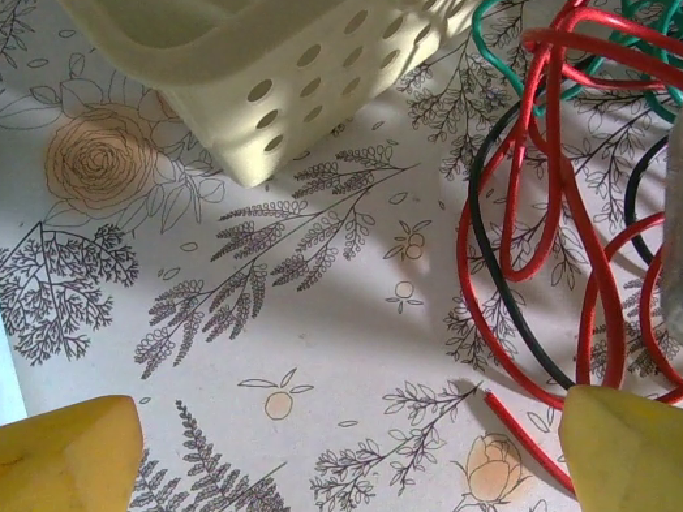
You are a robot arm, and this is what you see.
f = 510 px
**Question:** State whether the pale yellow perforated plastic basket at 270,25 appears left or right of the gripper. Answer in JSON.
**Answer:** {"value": "left"}

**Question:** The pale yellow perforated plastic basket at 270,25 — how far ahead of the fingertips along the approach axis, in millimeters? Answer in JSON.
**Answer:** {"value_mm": 28}

